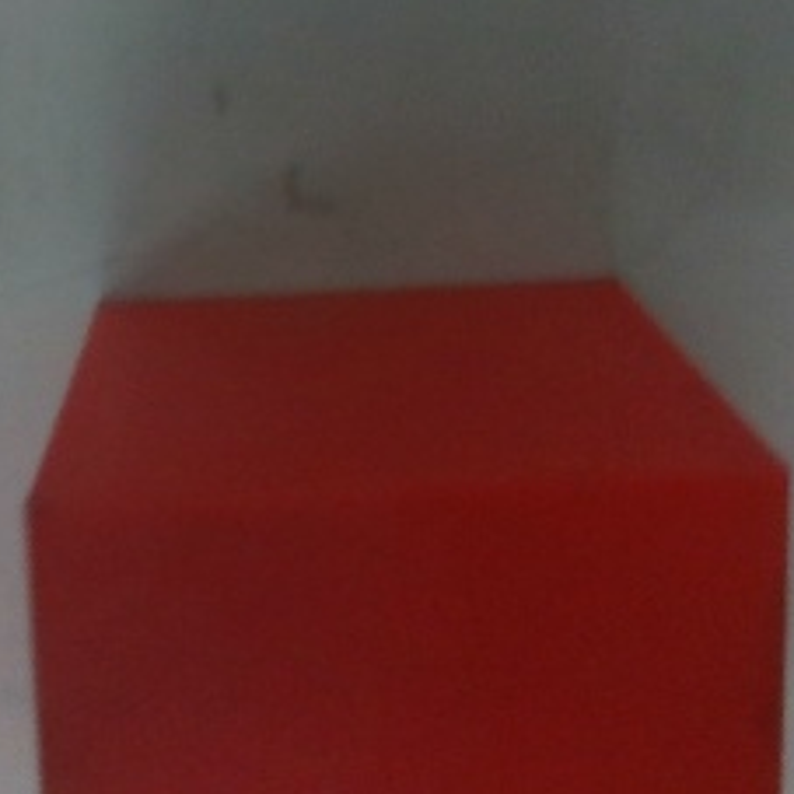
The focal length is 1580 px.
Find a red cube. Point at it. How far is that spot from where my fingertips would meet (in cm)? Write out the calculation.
Where the fingertips would meet: pixel (360, 616), depth ~ 11.9 cm
Red cube: pixel (407, 561), depth ~ 10.5 cm
Forward = object depth - fingertip depth = 10.5 - 11.9 = -1.4 cm
Right of the fingertips ~ 0.3 cm
Down from the fingertips ~ -0.7 cm
Straight-line distance = sqrt(forward**2 + right**2 + down**2) = sqrt((-1.4)**2 + 0.3**2 + (-0.7)**2) = 1.6 cm
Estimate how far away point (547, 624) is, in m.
0.107
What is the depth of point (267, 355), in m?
0.133
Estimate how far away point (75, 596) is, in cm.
10.5
